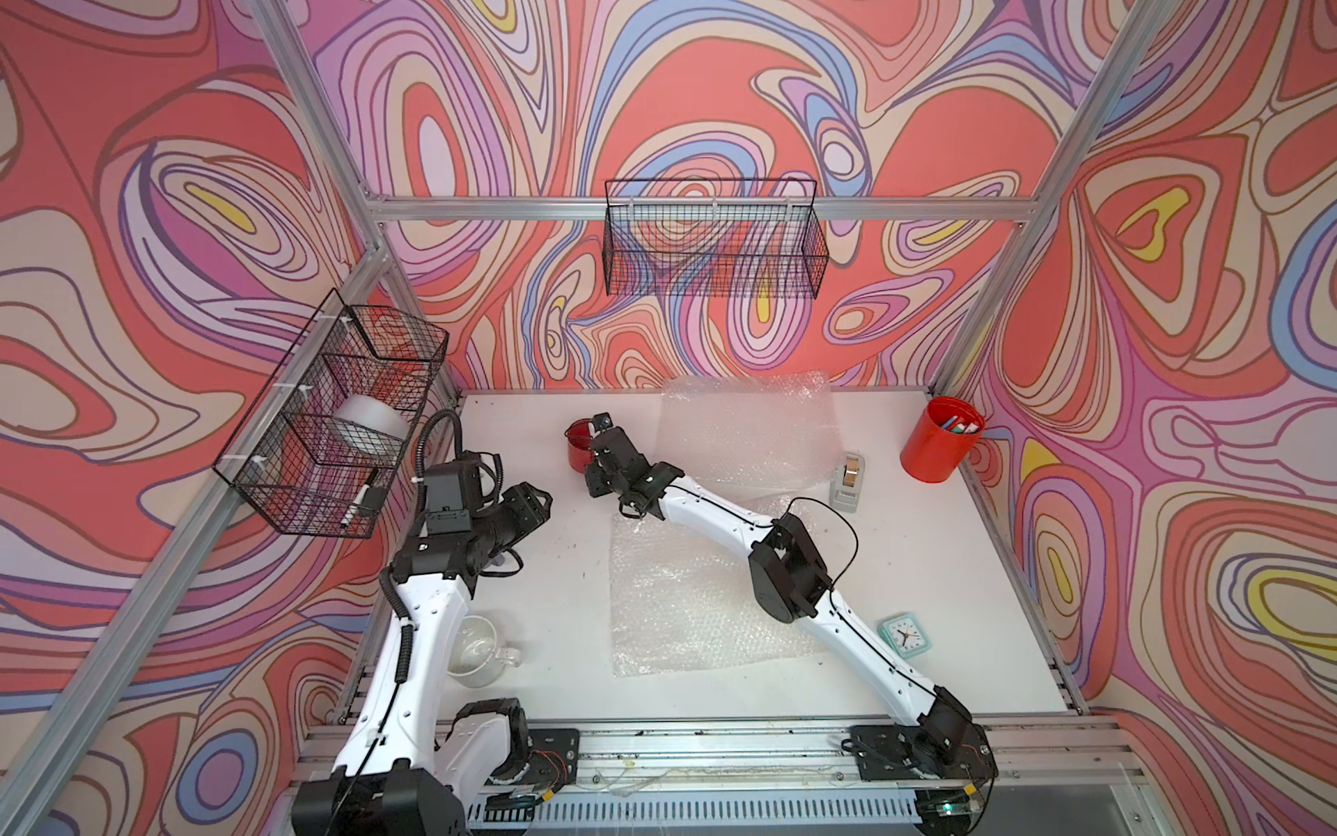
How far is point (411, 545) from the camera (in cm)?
54.3
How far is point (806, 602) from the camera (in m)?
0.673
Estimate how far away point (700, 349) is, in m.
1.184
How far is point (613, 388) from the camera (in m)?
1.257
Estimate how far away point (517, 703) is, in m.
0.689
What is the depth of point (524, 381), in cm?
124.0
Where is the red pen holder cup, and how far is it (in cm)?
(937, 448), 98.8 cm
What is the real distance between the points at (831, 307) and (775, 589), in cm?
69.4
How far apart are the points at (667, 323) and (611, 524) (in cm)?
45.9
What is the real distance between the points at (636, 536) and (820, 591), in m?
0.397
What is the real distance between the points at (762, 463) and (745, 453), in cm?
4.7
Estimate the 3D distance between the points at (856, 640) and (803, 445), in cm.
51.3
